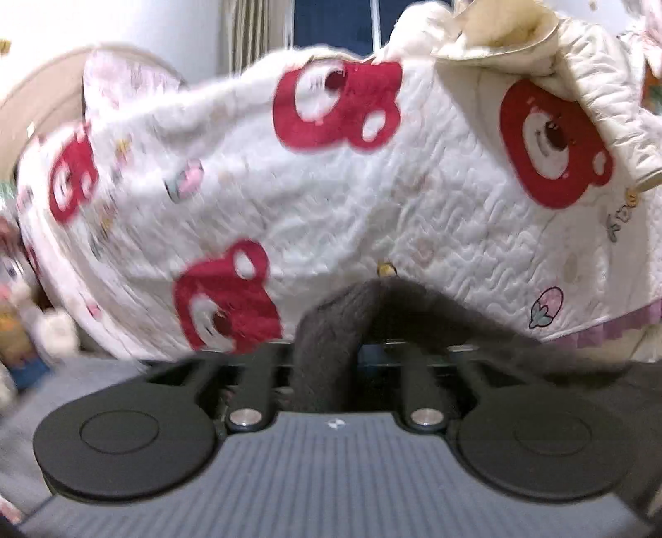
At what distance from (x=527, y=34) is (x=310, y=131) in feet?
1.156

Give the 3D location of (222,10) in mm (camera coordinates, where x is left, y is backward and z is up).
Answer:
(867, -1709, 1964)

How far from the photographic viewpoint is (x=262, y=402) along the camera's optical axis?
68 mm

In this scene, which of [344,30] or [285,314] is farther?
[344,30]

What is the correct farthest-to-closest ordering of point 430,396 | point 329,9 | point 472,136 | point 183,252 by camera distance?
point 329,9 > point 183,252 > point 472,136 > point 430,396

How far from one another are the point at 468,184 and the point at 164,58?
5.985ft

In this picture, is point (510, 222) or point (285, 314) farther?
point (285, 314)

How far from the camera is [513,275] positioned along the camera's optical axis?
430 millimetres

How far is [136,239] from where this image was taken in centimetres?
47.8

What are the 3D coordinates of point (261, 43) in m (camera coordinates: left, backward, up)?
(0.633, -2.161, 1.896)

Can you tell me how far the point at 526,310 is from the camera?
443 mm

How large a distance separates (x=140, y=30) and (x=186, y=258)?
1.574 m

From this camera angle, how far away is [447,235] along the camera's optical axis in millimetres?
424

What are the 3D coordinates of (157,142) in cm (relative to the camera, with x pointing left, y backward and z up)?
(30.5, -44.6, 20.7)

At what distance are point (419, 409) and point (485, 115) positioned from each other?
0.448 meters

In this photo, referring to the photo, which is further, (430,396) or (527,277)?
(527,277)

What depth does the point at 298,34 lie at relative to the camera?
8.094 ft

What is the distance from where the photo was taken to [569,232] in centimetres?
40.0

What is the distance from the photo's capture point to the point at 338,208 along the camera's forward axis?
426 mm

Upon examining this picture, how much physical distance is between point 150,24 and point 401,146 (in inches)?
69.75

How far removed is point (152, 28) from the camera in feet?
3.739

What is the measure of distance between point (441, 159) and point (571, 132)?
0.244 metres

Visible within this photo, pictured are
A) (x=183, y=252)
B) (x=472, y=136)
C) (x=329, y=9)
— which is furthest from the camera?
(x=329, y=9)
